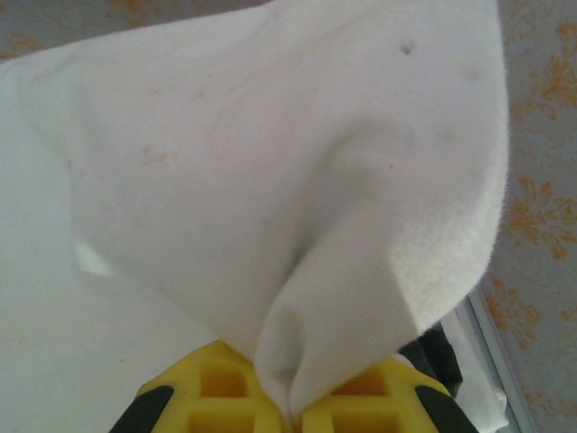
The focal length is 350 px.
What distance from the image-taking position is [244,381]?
7.1 centimetres

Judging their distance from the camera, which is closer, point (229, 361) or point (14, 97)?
point (229, 361)

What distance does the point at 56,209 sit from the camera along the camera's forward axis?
7.98 inches

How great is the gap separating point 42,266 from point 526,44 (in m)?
0.325

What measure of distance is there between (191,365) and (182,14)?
25.2 cm

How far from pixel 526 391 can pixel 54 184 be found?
0.380m

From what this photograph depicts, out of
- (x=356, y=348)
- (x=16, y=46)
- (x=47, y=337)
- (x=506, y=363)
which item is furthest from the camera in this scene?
(x=506, y=363)

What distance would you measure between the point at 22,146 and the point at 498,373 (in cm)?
37.5

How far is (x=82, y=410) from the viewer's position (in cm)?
18.5

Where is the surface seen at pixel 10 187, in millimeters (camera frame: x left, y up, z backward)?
(159, 15, -196)

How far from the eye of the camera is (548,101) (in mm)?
221

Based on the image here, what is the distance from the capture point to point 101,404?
0.188m

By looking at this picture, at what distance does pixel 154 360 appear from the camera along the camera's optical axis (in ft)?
0.654

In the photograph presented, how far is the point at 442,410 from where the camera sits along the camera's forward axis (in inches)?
2.21

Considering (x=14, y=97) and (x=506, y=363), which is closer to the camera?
(x=14, y=97)

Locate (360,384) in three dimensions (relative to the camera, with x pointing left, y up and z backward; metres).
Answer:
(-0.014, -0.035, -0.071)

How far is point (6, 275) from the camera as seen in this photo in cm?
19.2
